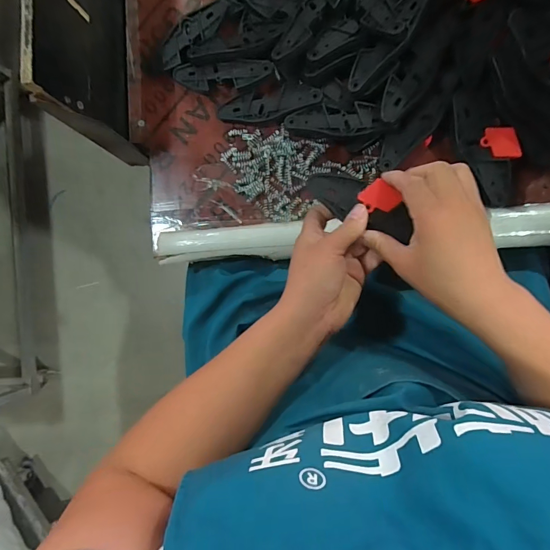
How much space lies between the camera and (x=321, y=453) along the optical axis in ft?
0.691

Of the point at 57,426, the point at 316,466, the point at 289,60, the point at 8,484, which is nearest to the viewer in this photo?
the point at 316,466

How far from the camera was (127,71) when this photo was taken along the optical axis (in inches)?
19.56

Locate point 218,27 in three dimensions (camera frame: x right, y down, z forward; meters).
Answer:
(-0.069, -0.304, 0.465)

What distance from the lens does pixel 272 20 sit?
0.449 meters

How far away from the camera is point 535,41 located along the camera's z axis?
1.174 ft

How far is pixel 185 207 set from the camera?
0.478m

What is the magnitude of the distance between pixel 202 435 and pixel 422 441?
178 millimetres

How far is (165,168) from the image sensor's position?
484 mm

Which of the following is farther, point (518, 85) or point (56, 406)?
point (56, 406)

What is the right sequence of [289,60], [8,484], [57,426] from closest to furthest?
[289,60] < [8,484] < [57,426]

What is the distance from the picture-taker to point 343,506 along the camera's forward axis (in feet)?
0.582

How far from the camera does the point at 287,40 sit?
1.409 feet

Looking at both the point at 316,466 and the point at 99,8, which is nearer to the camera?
the point at 316,466

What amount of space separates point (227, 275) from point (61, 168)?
1112mm

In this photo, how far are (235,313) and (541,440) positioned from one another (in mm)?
325

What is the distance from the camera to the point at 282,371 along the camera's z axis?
0.313 meters

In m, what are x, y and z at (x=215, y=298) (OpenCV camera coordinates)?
(-0.074, 0.029, 0.470)

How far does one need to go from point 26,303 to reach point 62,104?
1.070m

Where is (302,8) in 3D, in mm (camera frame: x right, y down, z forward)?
(31, -303, 431)

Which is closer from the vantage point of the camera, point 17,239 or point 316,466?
point 316,466

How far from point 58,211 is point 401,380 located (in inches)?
52.58

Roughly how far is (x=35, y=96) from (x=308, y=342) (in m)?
0.347
